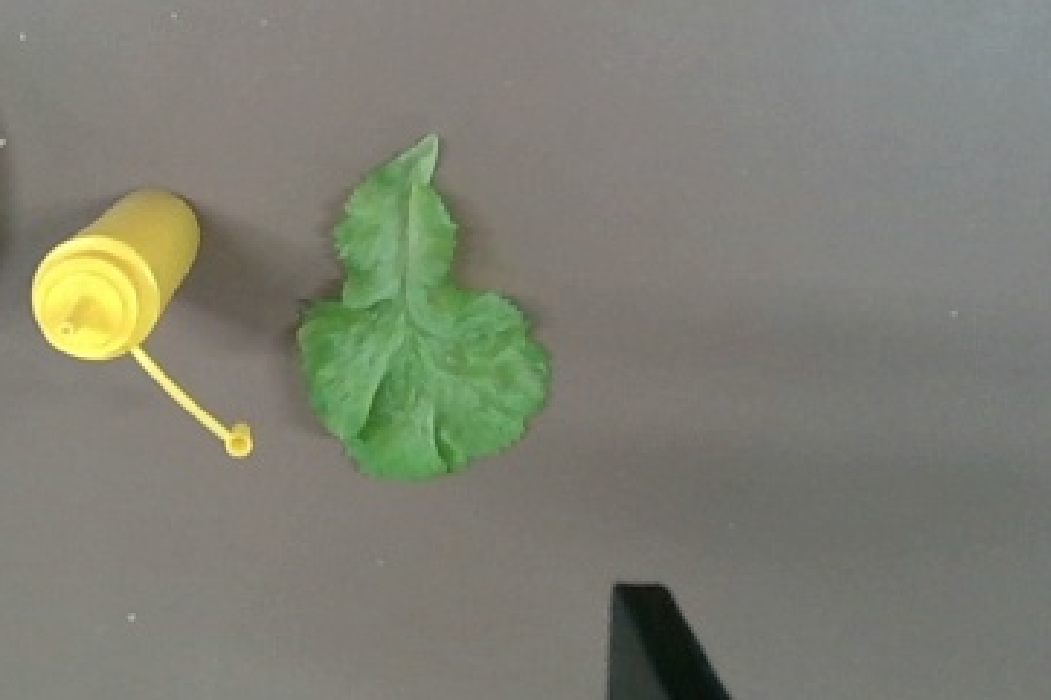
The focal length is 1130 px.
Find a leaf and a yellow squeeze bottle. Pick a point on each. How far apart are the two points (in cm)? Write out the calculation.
Leaf: at (425, 370), depth ~ 55.3 cm
Yellow squeeze bottle: at (103, 294), depth ~ 40.6 cm
Offset across the image ~ 13.4 cm
Depth offset = 55.3 - 40.6 = 14.7 cm
Straight-line distance = sqrt(offset across the image**2 + depth offset**2) = sqrt(13.4**2 + 14.7**2) = 19.9 cm
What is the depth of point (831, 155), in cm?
54.5
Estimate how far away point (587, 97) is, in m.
0.543
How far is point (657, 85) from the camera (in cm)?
54.1
